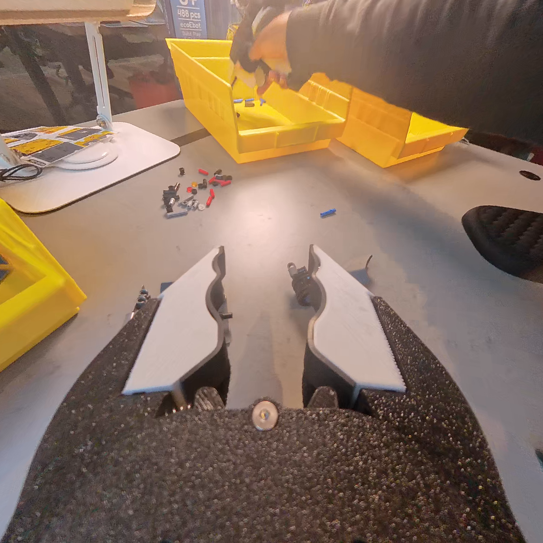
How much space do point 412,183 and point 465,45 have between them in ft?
0.591

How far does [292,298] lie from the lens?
221 mm

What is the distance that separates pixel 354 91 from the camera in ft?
1.246

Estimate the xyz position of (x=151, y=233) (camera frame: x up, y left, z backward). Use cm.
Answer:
(4.3, 13.5, -25.5)

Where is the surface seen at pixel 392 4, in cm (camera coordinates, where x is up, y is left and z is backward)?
(28.3, -12.8, -24.1)

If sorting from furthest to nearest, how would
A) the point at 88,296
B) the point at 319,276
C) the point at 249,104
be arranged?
the point at 249,104 > the point at 88,296 > the point at 319,276

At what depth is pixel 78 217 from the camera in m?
0.259

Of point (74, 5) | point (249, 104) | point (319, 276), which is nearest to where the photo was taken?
point (319, 276)

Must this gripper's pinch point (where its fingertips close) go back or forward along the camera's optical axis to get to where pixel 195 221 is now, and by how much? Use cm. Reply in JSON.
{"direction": "forward", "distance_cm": 12.1}

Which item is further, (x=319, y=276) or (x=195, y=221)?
(x=195, y=221)

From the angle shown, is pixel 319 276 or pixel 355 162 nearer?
pixel 319 276

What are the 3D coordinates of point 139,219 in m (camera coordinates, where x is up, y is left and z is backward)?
(0.062, 0.155, -0.268)

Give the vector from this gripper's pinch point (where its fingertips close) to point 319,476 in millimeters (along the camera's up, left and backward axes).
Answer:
(-53, -9, 109)

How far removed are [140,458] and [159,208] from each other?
28.6cm

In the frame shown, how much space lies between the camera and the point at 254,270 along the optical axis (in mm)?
237

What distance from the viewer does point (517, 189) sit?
400mm

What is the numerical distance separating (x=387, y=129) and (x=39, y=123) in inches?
98.93

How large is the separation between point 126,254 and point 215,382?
214mm

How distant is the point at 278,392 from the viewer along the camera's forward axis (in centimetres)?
16.9

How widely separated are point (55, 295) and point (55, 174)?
24.6 cm

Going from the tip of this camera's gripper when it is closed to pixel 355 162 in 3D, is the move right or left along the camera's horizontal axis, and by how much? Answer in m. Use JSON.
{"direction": "right", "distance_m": 0.151}

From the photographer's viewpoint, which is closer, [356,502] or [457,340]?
[356,502]

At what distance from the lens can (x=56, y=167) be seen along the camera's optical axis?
0.305 meters

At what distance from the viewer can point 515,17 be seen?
19.7cm

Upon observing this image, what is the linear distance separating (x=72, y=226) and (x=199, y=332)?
26.9cm

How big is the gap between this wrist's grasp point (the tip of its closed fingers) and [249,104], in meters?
0.515

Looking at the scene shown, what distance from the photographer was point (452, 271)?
0.262 metres
